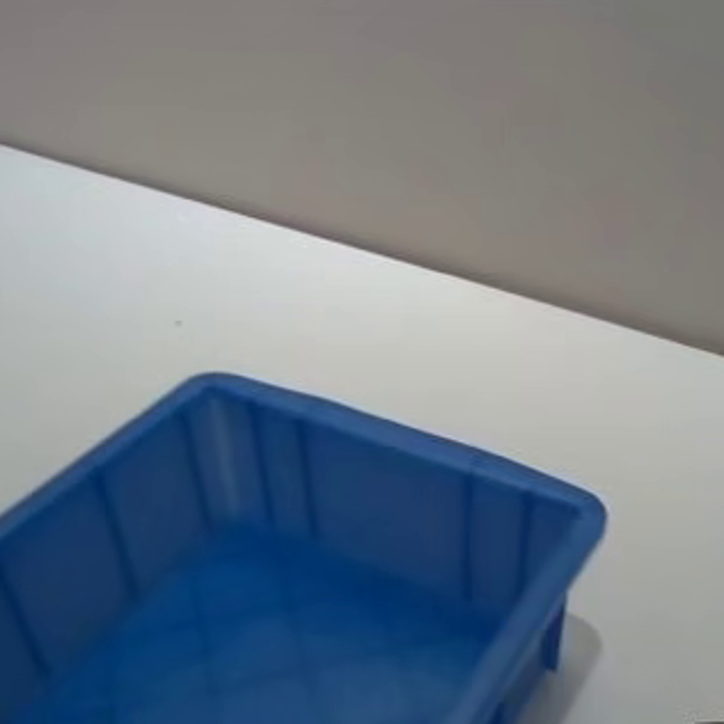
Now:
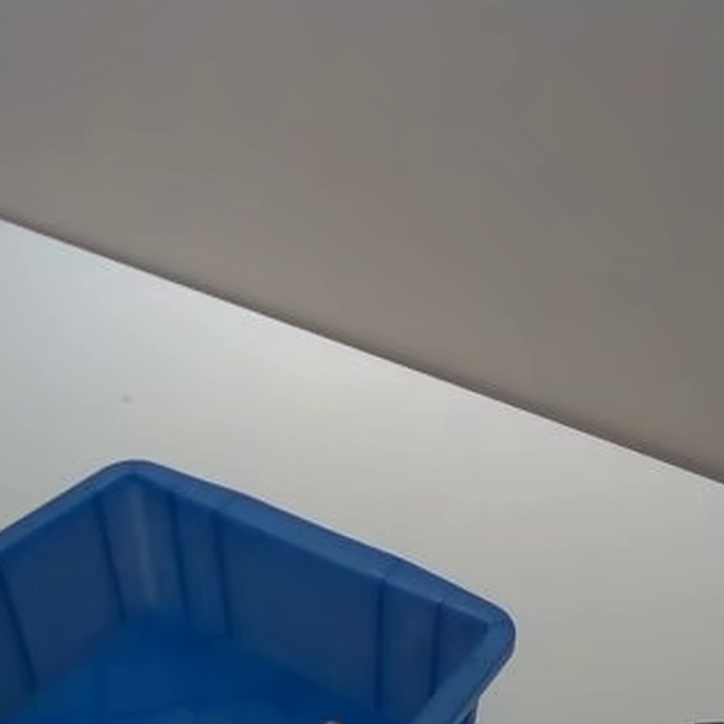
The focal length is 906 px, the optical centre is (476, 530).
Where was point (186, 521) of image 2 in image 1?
[269, 429]
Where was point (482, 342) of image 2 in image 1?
[528, 246]
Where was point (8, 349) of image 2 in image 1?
[56, 281]
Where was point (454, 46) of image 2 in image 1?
out of view
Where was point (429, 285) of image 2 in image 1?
[472, 190]
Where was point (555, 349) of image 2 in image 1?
[604, 248]
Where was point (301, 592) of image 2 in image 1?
[387, 490]
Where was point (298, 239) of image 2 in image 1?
[336, 152]
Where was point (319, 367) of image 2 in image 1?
[365, 282]
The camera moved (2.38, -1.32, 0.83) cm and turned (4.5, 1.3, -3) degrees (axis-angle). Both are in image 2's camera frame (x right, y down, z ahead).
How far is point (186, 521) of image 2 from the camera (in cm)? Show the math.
Match in image 1: (269, 429)
Lens distortion: small
Without the rotation = (269, 429) rotated by (-4.5, -1.3, 3) degrees = (252, 489)
Parallax in x = 252 - 186 = 66 px
Pixels from centre = 252 - 476 = -224 px
Depth = (focal length * move right - pixels from centre * move ahead) / parallax = (906 * 2.38 - (-224) * 0.83) / 66 = (2156.28 - (-185.92)) / 66 = 2342.2 / 66 = 35.5 cm
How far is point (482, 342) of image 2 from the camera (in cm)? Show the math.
Match in image 1: (528, 246)
Lens distortion: small
Without the rotation = (528, 246) rotated by (-4.5, -1.3, 3) degrees = (519, 325)
Parallax in x = 519 - 482 = 37 px
Pixels from centre = 519 - 476 = 43 px
Depth = (focal length * move right - pixels from centre * move ahead) / parallax = (906 * 2.38 - 43 * 0.83) / 37 = (2156.28 - 35.69) / 37 = 2120.59 / 37 = 57.3 cm
